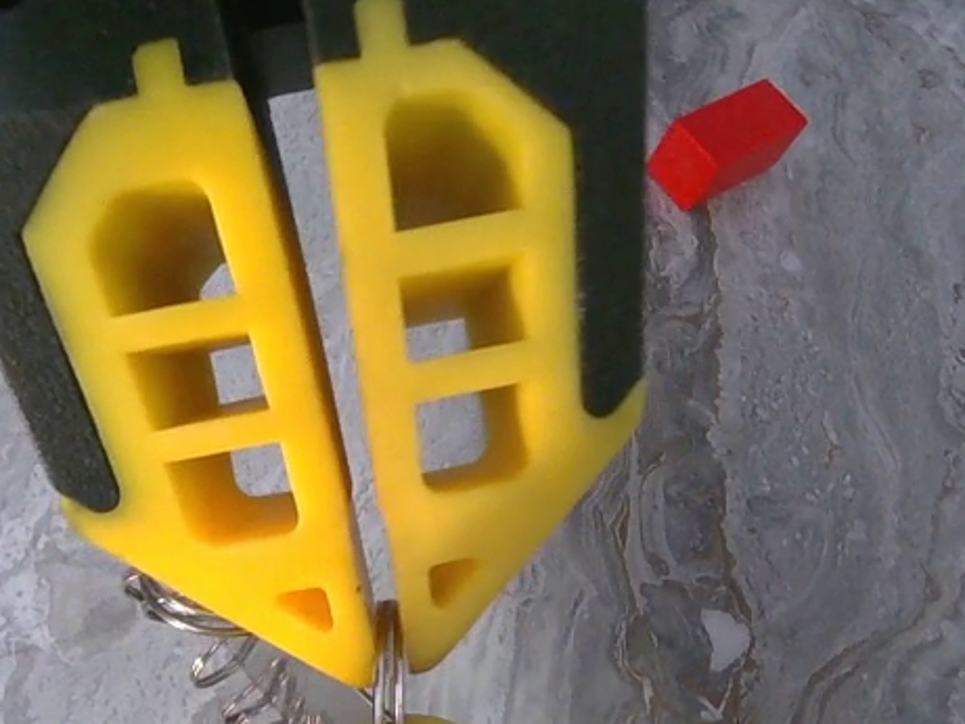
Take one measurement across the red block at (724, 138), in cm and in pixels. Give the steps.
Real size ≈ 3.7 cm
Edges: (707, 104), (745, 179)
Size in pixels = √((745 − 707)² + (179 − 104)²) = 84 px
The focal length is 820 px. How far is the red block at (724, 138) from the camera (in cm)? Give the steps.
Distance = focal length × real size / size in pixels = 820 × 3.7 / 84 = 36.1 cm
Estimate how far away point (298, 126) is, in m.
0.354
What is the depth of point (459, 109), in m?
0.065
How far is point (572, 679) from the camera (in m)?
0.277
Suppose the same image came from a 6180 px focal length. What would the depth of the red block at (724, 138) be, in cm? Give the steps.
Distance = focal length × real size / size in pixels = 6180 × 3.7 / 84 = 272.2 cm
